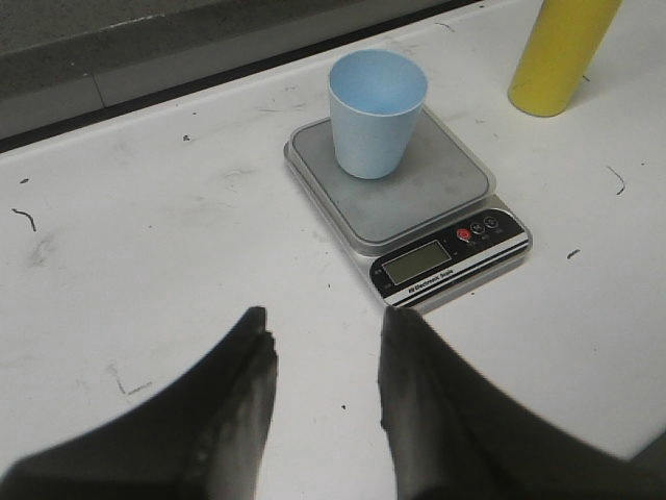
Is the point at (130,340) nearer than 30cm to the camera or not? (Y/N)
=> N.
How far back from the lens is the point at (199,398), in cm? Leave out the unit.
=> 7.9
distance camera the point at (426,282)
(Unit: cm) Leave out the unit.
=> 39.8
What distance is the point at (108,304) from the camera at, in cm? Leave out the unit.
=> 39.7
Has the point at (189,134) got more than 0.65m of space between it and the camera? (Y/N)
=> N.
